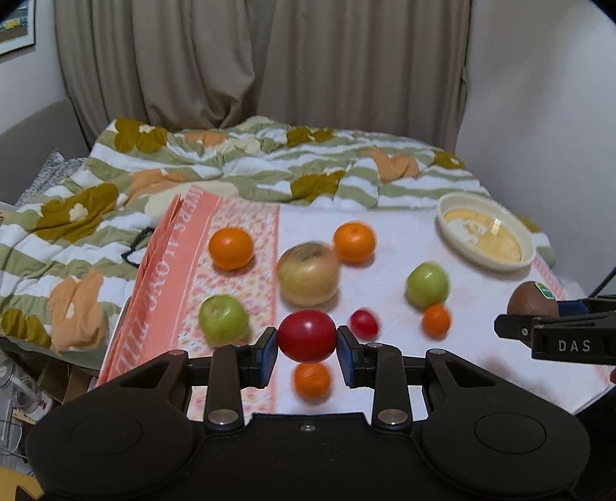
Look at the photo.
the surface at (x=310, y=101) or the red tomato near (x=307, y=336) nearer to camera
The red tomato near (x=307, y=336).
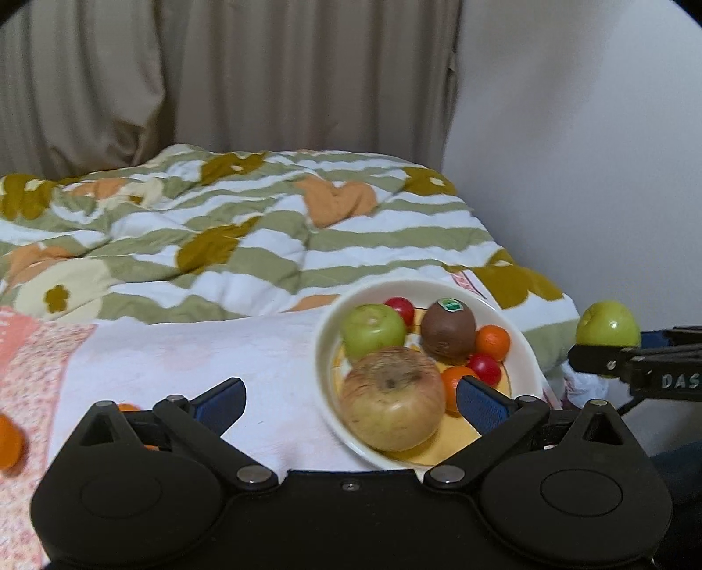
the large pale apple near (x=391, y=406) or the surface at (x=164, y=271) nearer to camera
The large pale apple near (x=391, y=406).
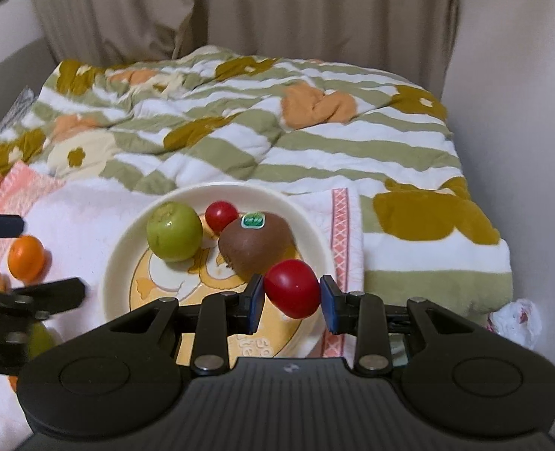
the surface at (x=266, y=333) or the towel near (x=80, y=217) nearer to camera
The surface at (x=266, y=333).
